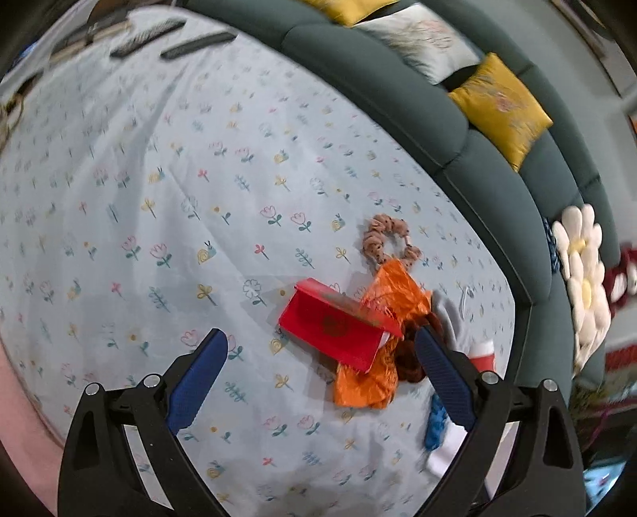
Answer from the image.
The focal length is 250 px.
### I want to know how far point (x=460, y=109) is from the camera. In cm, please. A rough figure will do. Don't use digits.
Seventy-five centimetres

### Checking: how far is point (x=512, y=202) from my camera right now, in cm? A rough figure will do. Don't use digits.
Sixty-five centimetres

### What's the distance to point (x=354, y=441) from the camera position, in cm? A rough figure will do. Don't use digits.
Nineteen centimetres

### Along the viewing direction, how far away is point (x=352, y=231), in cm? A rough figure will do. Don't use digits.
Twenty-seven centimetres

